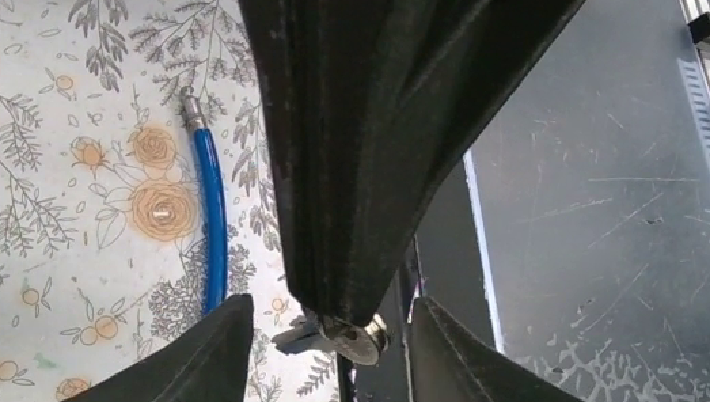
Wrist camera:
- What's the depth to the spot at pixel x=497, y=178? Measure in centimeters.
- 49.1 centimeters
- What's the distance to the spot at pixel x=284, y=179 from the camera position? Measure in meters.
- 0.088 meters
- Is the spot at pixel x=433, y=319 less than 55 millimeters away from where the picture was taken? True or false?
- False
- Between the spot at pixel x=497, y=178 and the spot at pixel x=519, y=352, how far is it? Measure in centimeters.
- 14.3 centimeters
